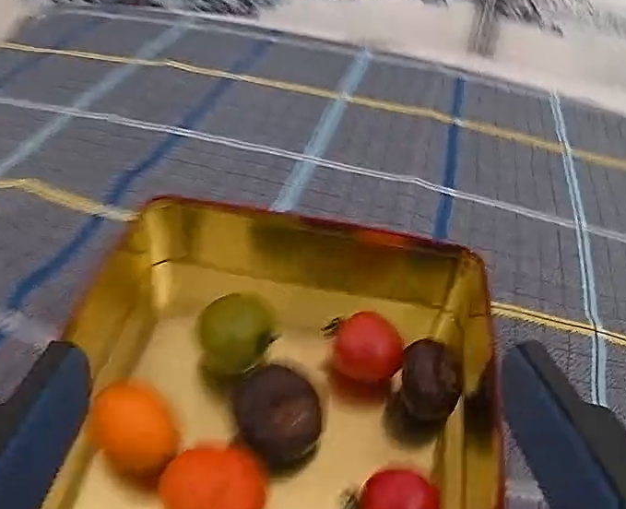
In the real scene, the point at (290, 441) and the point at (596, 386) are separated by 0.17 metres, point to point.
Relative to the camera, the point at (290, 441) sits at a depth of 0.23 metres.
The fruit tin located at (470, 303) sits 0.28 metres from the camera.
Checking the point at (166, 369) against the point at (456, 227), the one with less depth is the point at (166, 369).
